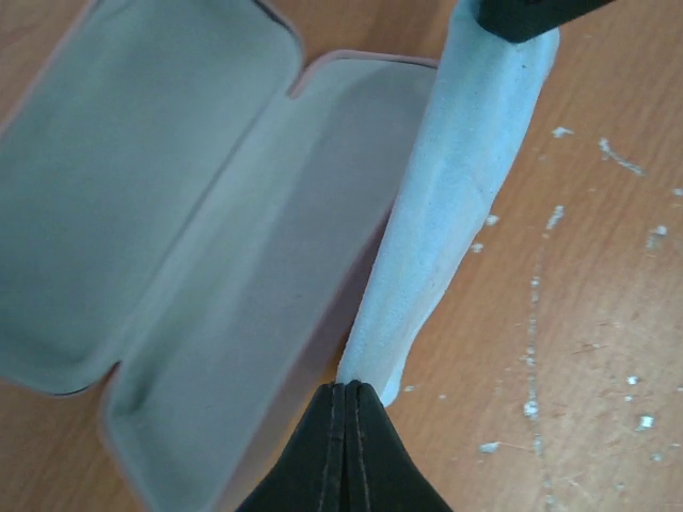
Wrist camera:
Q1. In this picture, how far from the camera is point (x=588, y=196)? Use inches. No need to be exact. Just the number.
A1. 6

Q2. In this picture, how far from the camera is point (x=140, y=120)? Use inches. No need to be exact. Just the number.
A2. 6

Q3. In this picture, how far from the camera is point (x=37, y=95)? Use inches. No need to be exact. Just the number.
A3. 5

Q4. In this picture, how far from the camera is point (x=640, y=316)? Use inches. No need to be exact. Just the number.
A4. 6

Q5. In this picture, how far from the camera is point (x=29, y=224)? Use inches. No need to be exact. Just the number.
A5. 6

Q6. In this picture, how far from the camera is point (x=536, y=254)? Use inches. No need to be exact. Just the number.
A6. 6

